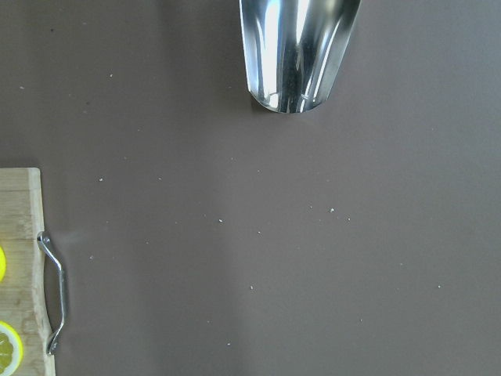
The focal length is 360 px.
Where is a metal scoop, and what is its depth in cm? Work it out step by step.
Location: (297, 51)
Opposite edges: (244, 56), (343, 56)
Size in the image = 343 - 244 = 99 px
Physical size ≈ 8.1 cm
Distance from the camera = focal length × physical size / size in the image = 360 × 8.1 / 99 = 29.5 cm
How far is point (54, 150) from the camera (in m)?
0.338
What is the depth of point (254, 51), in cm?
29.8
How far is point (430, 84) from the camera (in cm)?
31.8
